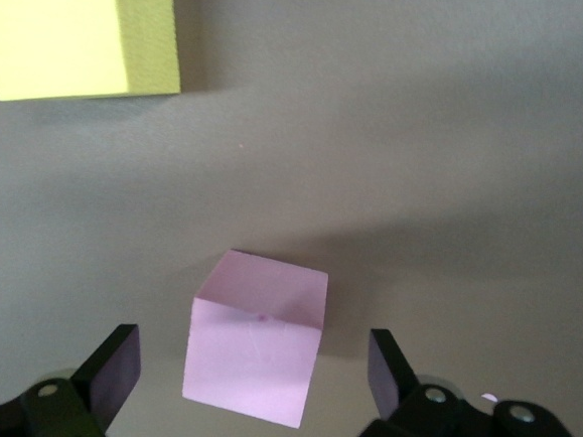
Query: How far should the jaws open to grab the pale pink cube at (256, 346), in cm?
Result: 6.1 cm
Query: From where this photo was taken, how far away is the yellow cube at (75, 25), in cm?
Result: 15.6 cm
